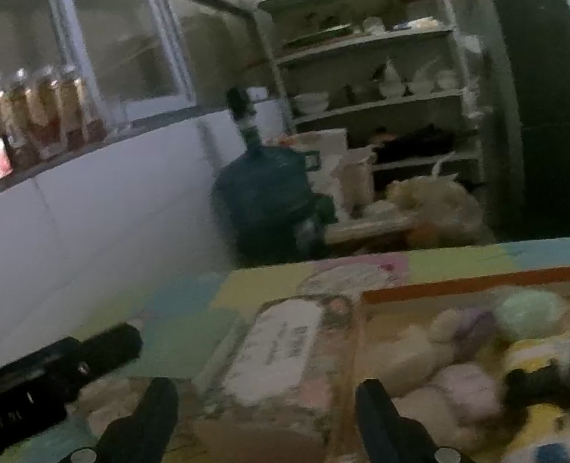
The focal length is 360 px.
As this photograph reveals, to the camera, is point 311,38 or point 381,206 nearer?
point 381,206

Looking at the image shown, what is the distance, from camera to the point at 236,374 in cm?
22.6

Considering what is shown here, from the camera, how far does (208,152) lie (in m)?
1.070

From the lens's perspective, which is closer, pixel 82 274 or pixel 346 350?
pixel 346 350

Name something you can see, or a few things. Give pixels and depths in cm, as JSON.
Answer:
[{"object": "black-and-yellow toy", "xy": [537, 379], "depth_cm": 15.6}, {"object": "pink plush", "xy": [469, 391], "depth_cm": 18.3}, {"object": "cream plush bear", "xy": [431, 359], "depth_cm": 20.4}, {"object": "floral box", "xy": [277, 353], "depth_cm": 23.4}, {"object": "orange-rimmed tray", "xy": [501, 279], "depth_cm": 28.3}, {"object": "green ball", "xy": [528, 308], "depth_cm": 22.1}]

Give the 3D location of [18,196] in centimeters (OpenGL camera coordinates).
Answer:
(-40.8, 7.2, -45.2)

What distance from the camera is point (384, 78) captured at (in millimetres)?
1758

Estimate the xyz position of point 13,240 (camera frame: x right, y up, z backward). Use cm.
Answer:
(-40.2, 0.4, -43.3)

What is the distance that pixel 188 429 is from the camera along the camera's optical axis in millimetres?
244

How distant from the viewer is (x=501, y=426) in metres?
0.166

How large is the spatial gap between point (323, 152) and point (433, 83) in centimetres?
86.8

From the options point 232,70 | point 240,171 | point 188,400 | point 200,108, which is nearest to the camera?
point 188,400

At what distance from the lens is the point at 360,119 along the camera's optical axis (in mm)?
2013

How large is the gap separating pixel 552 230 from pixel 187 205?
178.9 cm

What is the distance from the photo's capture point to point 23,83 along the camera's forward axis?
46.9 centimetres

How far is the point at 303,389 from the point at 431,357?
84 mm

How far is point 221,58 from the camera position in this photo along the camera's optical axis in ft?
5.089

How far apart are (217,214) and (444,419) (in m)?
0.940
